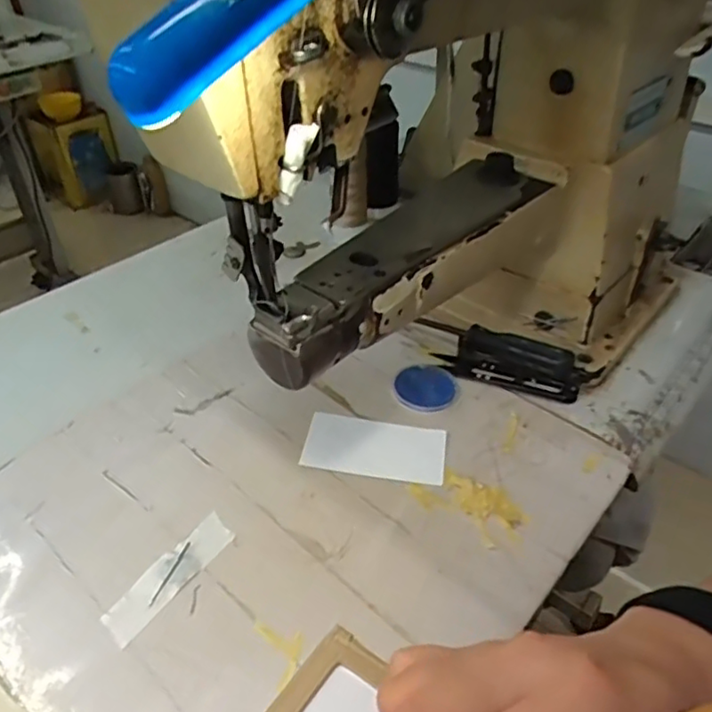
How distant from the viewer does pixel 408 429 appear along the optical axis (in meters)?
0.447

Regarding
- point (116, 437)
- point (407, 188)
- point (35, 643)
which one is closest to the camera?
point (35, 643)

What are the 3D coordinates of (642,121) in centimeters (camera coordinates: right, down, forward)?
(23.7, -19.5, 50.3)

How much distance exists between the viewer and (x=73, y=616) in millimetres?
334

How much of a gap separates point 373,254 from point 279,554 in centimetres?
18.8

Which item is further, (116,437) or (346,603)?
(116,437)

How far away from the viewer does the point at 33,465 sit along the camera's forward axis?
41.0 centimetres

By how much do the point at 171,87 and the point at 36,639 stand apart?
30.3 centimetres

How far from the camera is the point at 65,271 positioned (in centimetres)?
163.4

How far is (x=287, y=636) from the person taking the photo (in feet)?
1.088

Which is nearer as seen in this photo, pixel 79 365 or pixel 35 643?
pixel 35 643

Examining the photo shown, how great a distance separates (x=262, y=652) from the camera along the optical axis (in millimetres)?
326

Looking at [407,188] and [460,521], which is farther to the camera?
[407,188]

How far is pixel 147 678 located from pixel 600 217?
415 millimetres

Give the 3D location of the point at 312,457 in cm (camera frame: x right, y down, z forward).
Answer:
(-3.0, 7.1, 42.1)

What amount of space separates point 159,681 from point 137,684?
0.011m

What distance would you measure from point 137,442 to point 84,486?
0.045 m

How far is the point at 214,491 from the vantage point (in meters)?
0.398

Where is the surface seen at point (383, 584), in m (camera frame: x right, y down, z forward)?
(0.016, 0.135, 0.358)

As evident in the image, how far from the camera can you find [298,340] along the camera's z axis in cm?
30.6

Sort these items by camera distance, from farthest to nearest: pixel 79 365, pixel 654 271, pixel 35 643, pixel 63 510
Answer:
1. pixel 654 271
2. pixel 79 365
3. pixel 63 510
4. pixel 35 643

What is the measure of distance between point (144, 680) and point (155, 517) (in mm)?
97

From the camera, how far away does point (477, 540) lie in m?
0.383
